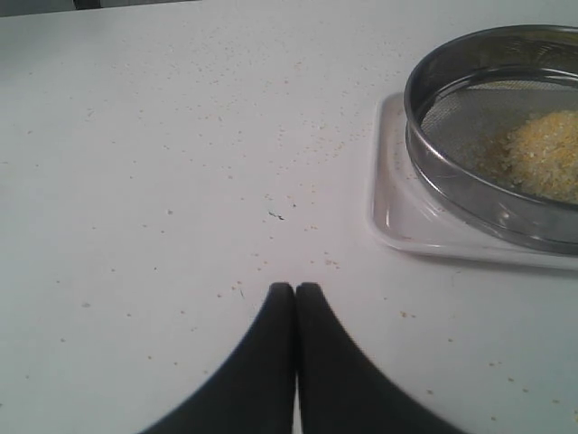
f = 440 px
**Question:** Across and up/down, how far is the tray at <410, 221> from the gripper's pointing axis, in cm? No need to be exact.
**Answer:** right by 8, then down by 5

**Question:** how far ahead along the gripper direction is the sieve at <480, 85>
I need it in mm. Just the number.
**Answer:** 316

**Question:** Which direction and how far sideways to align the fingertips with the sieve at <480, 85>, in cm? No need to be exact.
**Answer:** right by 17

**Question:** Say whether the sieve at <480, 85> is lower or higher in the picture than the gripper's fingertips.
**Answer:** higher

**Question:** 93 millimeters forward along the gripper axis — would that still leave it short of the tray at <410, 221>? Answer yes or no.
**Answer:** yes

